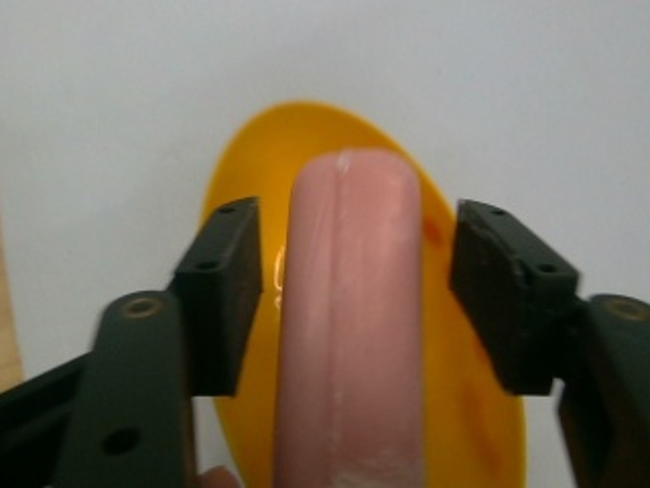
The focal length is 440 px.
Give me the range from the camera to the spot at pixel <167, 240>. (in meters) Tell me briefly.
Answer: About 0.167 m.
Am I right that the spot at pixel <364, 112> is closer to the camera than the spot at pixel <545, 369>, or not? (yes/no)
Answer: No
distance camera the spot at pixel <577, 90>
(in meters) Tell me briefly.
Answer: About 0.190 m.
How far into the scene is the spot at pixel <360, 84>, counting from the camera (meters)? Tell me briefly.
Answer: The depth is 0.189 m.
